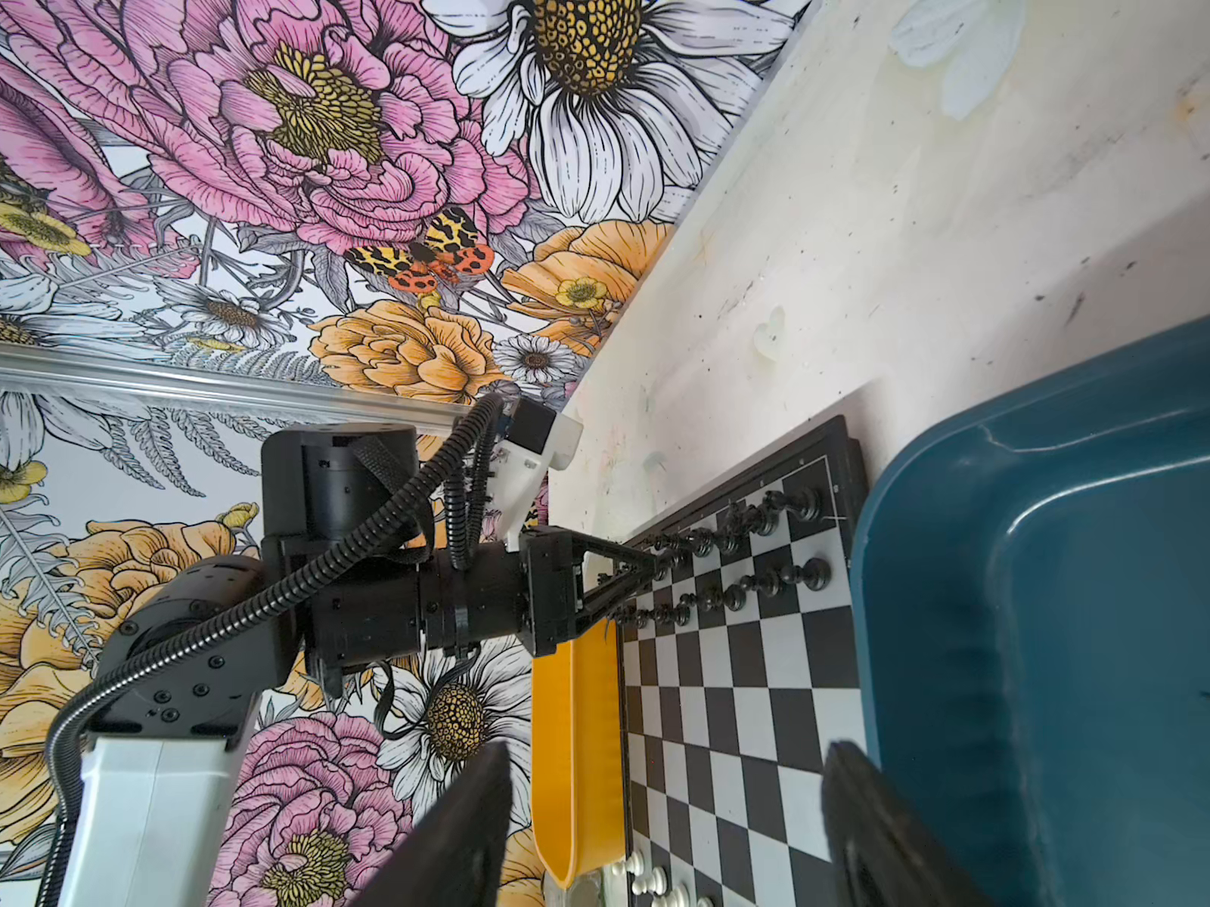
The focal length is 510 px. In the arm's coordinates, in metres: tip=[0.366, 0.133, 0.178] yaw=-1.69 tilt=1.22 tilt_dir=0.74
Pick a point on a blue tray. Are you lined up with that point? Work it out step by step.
Blue tray: at (1130, 561)
Going straight down, the gripper lands at: (1109, 690)
Gap right in the image ~ 0.011 m
Gap up in the image ~ 0.039 m
Image right, in the arm's axes = (cos(yaw), sin(yaw)) = (cos(-1.69), sin(-1.69)) = (-0.119, -0.993)
Image up, in the arm's axes = (-sin(yaw), cos(yaw)) = (0.993, -0.119)
Move = gap right * image right + gap up * image up = 0.011 * (-0.119, -0.993) + 0.039 * (0.993, -0.119) = (0.037, -0.016) m
Target = tip + move = (0.366, 0.133) + (0.037, -0.016) = (0.403, 0.117) m
Distance to move = sqrt(0.037**2 + (-0.016)**2) = 0.040 m
Lined up (within 0.02 m)? 0.040 >= 0.02, so no
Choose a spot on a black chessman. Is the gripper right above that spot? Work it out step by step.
Black chessman: at (803, 502)
Going straight down, the gripper lands at: (1109, 690)
Gap right in the image ~ -0.111 m
Gap up in the image ~ 0.072 m
Image right, in the arm's axes = (cos(yaw), sin(yaw)) = (cos(-1.69), sin(-1.69)) = (-0.119, -0.993)
Image up, in the arm's axes = (-sin(yaw), cos(yaw)) = (0.993, -0.119)
Move = gap right * image right + gap up * image up = -0.111 * (-0.119, -0.993) + 0.072 * (0.993, -0.119) = (0.085, 0.102) m
Target = tip + move = (0.366, 0.133) + (0.085, 0.102) = (0.451, 0.235) m
Distance to move = sqrt(0.085**2 + 0.102**2) = 0.133 m
Lined up (within 0.02 m)? 0.133 >= 0.02, so no
